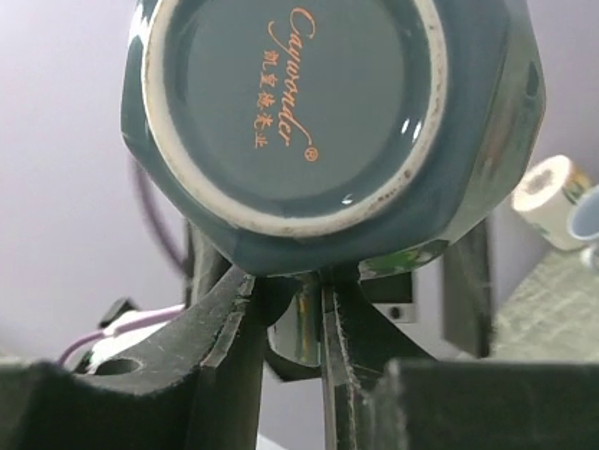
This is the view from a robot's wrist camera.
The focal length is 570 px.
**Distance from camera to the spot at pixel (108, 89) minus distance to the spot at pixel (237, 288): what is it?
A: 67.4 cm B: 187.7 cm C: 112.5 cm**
A: 67.4 cm

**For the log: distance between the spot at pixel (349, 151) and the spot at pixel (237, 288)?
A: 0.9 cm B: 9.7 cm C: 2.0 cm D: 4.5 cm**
D: 4.5 cm

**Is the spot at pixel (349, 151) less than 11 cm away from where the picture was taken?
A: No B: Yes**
B: Yes

